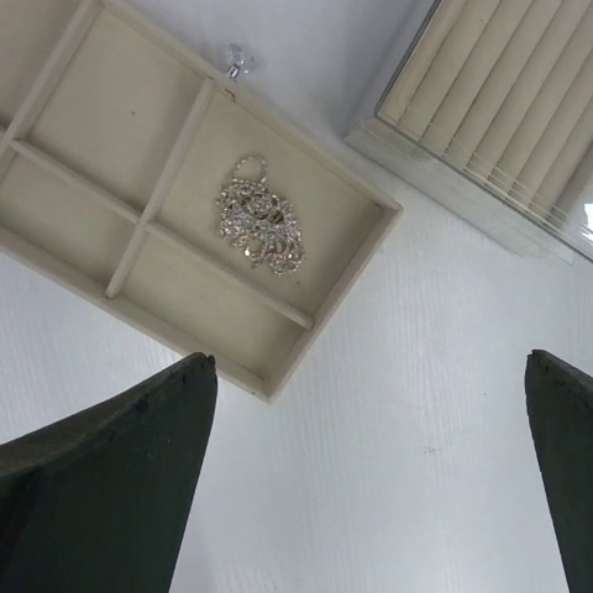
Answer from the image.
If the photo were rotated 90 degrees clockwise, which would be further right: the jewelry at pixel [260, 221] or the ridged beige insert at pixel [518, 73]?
the ridged beige insert
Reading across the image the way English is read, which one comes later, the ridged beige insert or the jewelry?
the ridged beige insert
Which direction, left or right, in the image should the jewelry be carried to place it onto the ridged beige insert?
right
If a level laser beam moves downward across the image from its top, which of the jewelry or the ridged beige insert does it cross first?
the ridged beige insert
